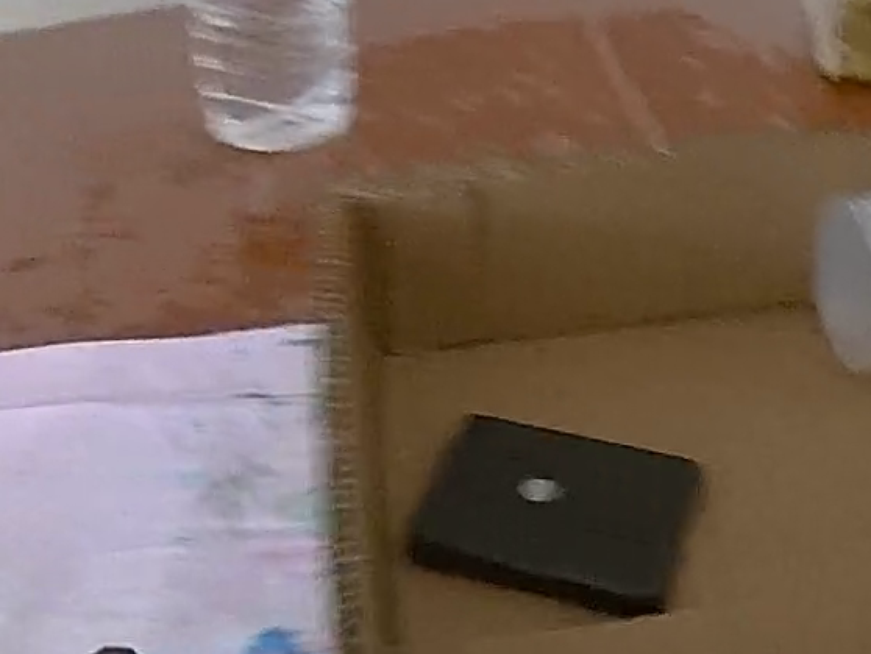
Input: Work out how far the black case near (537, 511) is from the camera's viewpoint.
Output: Maybe 11.5 inches.
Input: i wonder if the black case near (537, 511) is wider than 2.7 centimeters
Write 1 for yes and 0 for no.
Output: 1
